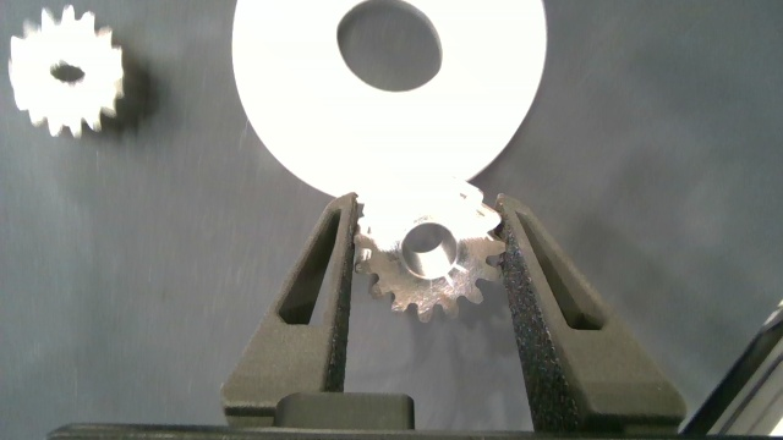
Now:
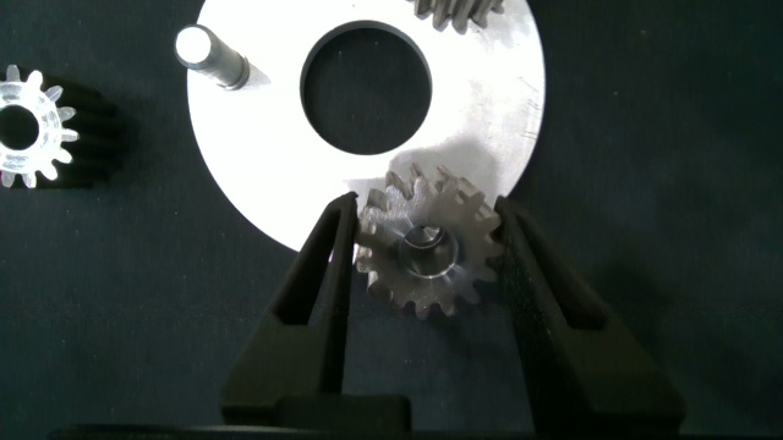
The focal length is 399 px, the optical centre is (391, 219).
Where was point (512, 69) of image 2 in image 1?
[510, 45]
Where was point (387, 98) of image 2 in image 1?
[401, 65]
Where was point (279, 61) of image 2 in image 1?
[307, 25]
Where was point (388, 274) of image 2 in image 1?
moved
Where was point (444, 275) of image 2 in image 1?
moved
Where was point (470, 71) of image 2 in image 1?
[474, 45]
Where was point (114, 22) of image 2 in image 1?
out of view
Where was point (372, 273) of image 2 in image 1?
on the gripper
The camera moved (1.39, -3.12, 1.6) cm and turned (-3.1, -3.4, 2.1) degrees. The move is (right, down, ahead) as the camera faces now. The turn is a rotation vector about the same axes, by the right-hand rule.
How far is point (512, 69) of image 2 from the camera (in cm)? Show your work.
Match in image 1: (510, 45)
Lens distortion: small
Without the rotation = (510, 45) rotated by (3.1, 3.4, -2.1) degrees = (533, 10)
Disparity in y = 10 − 69 = -59 px
Pixels from centre = 10 − 219 = -209 px
Depth = (focal length × move down − pixels from centre × move ahead) / disparity = (399 × (-3.12) − (-209) × 1.6) / (-59) = (-1244.88 − (-334.4)) / (-59) = -910.48 / (-59) = 15.4 cm
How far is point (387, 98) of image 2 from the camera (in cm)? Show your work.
Match in image 1: (401, 65)
Lens distortion: small
Without the rotation = (401, 65) rotated by (3.1, 3.4, -2.1) degrees = (419, 38)
Disparity in y = 38 − 98 = -60 px
Pixels from centre = 38 − 219 = -181 px
Depth = (focal length × move down − pixels from centre × move ahead) / disparity = (399 × (-3.12) − (-181) × 1.6) / (-60) = (-1244.88 − (-289.6)) / (-60) = -955.28 / (-60) = 15.9 cm
